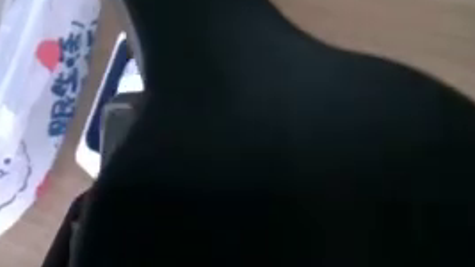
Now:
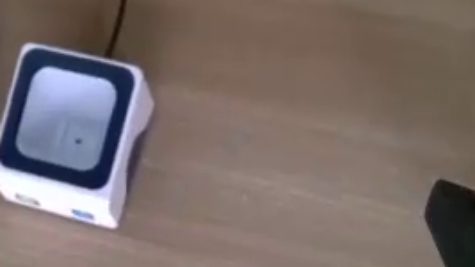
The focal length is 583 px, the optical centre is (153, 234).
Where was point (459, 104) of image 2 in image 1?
out of view
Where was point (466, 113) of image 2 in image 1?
out of view
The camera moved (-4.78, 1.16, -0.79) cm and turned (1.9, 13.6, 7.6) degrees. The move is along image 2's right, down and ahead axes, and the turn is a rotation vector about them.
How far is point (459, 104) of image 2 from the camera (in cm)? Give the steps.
Match in image 1: out of view, so can't triangulate
Depth ≈ 43.8 cm
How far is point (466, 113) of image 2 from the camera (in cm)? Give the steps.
Match in image 1: out of view, so can't triangulate
Depth ≈ 43.7 cm
